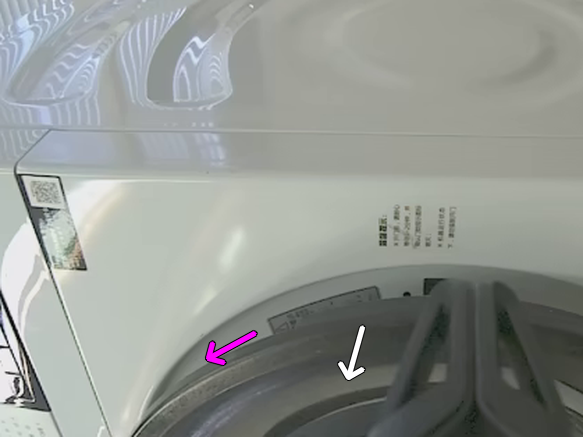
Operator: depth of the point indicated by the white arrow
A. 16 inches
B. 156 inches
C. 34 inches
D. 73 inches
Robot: A
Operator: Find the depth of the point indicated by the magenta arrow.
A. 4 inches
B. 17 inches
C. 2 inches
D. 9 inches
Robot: B
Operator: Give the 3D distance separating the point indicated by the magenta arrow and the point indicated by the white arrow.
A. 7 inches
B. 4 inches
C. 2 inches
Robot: B
